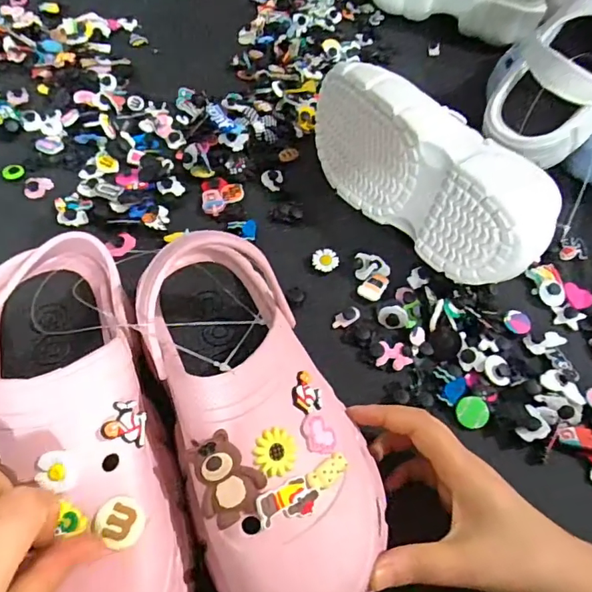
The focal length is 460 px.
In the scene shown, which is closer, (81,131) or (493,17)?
(81,131)

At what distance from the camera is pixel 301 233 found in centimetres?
44.6

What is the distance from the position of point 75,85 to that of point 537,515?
0.608m

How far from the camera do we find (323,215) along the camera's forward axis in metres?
0.460

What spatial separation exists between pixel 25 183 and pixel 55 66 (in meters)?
0.192

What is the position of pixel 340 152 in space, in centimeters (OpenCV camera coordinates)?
(4.3, -14.1, 45.4)

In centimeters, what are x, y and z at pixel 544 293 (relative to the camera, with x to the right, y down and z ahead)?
(22.5, -0.2, 42.1)

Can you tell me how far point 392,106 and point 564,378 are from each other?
25.9cm

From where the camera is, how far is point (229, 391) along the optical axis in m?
0.237

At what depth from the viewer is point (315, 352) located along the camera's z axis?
15.28 inches

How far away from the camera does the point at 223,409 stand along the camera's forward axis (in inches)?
9.31

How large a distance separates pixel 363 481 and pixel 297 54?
52.7cm

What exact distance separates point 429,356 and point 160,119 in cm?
37.9

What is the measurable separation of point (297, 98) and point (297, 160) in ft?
0.311

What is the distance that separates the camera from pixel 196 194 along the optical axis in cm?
47.1

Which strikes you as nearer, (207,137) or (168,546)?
(168,546)

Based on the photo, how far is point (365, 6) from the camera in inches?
27.32

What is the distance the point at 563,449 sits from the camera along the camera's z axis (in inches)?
13.63

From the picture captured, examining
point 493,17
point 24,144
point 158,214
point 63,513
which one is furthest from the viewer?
point 493,17

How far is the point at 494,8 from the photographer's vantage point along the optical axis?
63.7 centimetres

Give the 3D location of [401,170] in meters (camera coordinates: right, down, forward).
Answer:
(0.092, -0.109, 0.406)

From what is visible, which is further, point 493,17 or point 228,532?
point 493,17

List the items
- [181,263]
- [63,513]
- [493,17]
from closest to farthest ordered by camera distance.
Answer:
[63,513]
[181,263]
[493,17]
